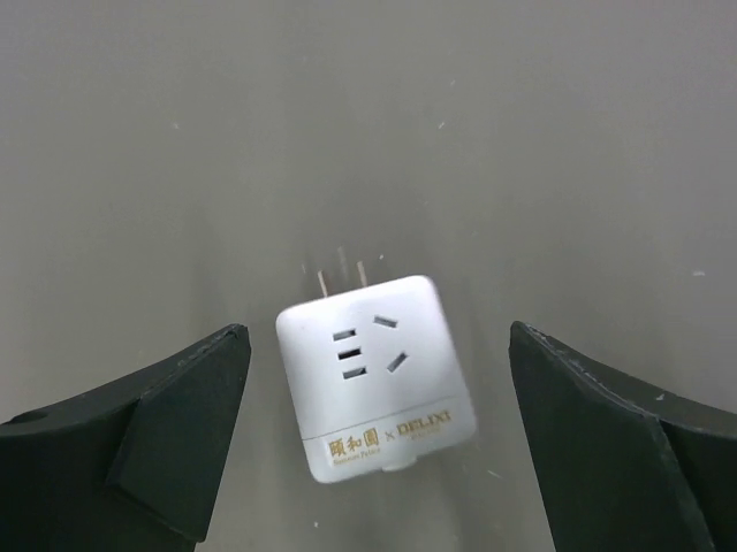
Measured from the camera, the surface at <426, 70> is 23.8cm away.
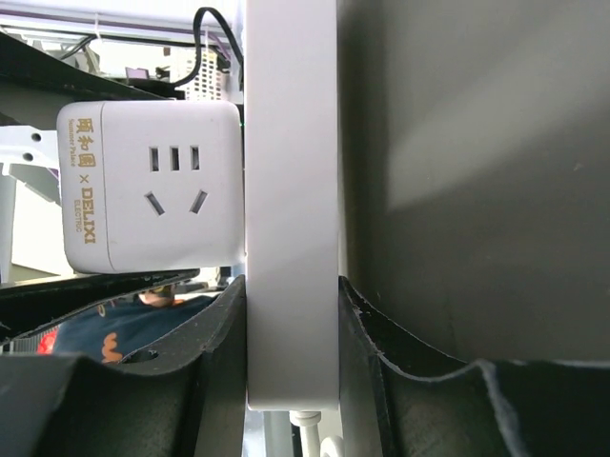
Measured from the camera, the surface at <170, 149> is 12.0cm away.
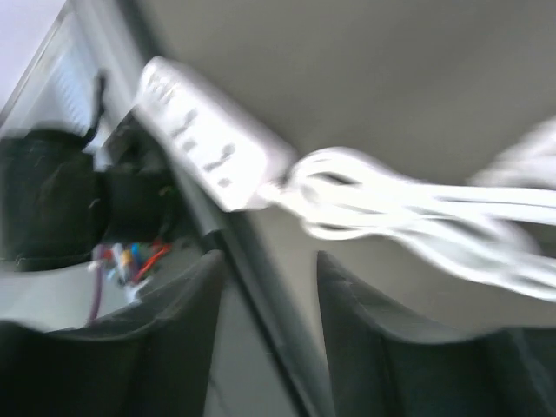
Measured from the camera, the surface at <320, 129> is 23.4cm away.
